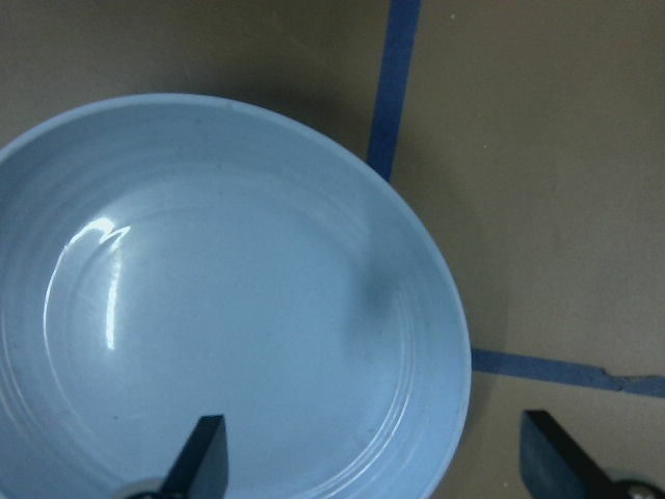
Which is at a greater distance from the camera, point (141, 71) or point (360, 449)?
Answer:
Point (360, 449)
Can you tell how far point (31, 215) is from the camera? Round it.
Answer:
Approximately 17 cm
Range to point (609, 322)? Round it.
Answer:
Approximately 19 cm
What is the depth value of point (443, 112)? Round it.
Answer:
Approximately 17 cm
